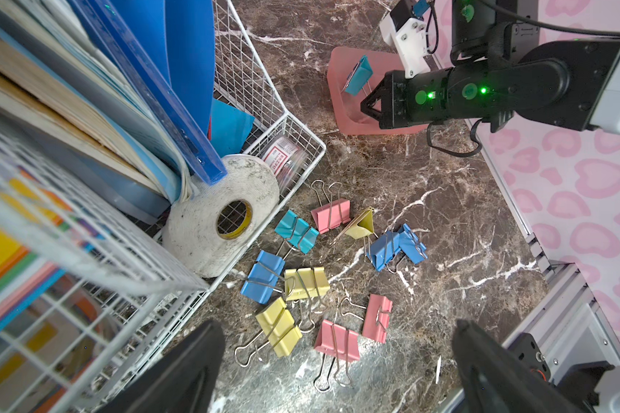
If your eyes travel up the frame, which of the tape roll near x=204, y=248 or the pink clip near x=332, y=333 is the final one they meet?
Answer: the tape roll
Reading the objects left to right like words in a sentence, does the tape roll come after or before the pink clip?
Answer: before
The arm sets a ruler down so it separates the tape roll from the pink clip. Which side of the ruler is the pink clip on in the image, left or right?
Answer: right
If y counts upward from the bottom of the image, does max(y of the tape roll, y of the pink clip) equal the y of the tape roll?
Answer: yes
